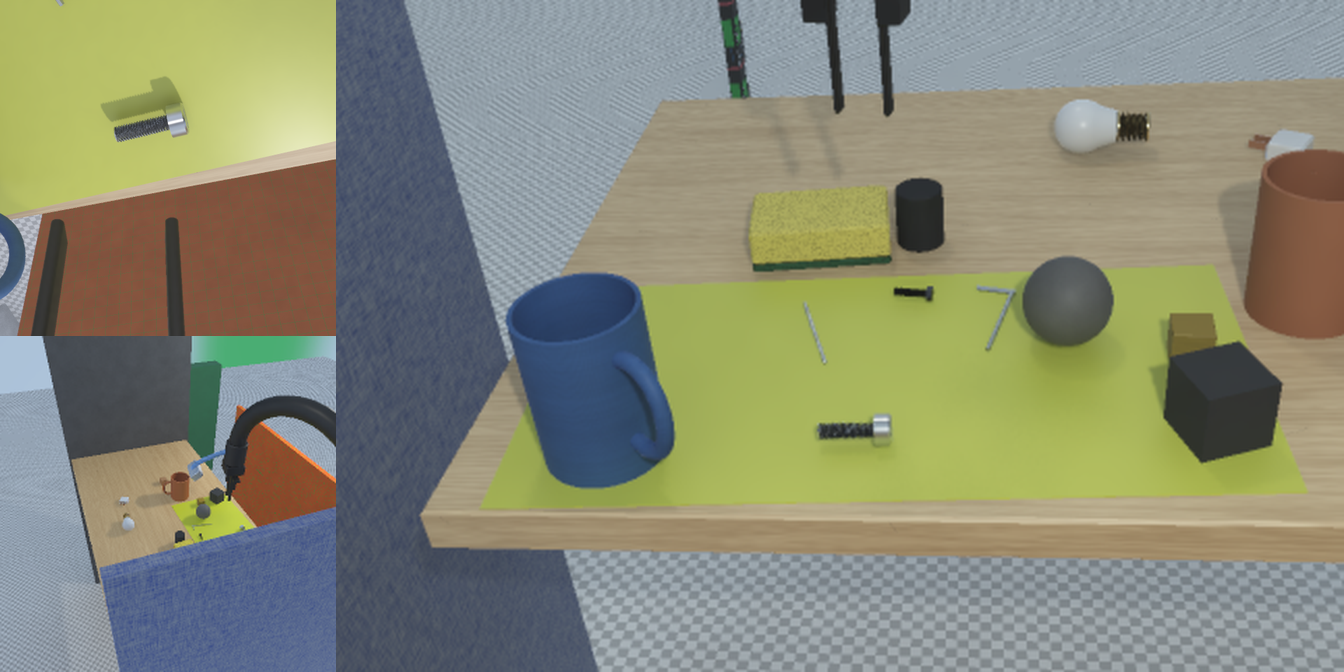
How do the point at (295,304) and the point at (83,83) compare, which is closer to the camera?
A: the point at (83,83)
B: the point at (295,304)
-> A: the point at (83,83)
Need the closer of the point at (318,108) and the point at (155,331) to the camera.
A: the point at (155,331)
B: the point at (318,108)
-> B: the point at (318,108)
What's the distance between the bolt at (156,124) and the point at (318,108)?
A: 0.097 m
B: 0.049 m
C: 0.191 m
-> A: 0.097 m
the point at (309,218) or the bolt at (156,124) nearer to camera
A: the bolt at (156,124)
B: the point at (309,218)
-> A: the bolt at (156,124)
Give an estimate of the distance between the point at (83,83) and the point at (182,57).
A: 0.110 m
B: 0.058 m
-> B: 0.058 m
